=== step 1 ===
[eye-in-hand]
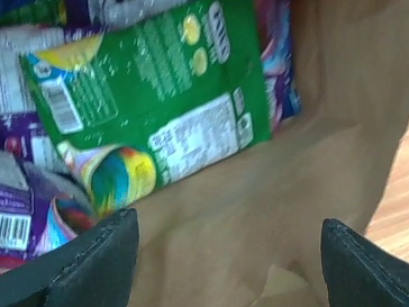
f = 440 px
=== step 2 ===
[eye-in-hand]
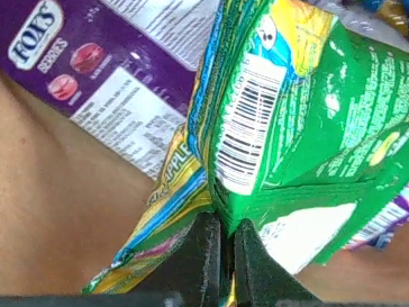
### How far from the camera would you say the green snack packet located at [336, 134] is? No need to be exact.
About 14 cm from the camera.

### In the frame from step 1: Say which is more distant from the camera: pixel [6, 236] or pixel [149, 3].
It's pixel [149, 3].

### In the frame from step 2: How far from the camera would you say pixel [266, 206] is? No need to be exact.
I'd say 14 cm.

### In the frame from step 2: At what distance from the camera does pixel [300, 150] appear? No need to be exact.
13 cm or so.

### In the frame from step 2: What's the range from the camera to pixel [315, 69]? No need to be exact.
13 cm.

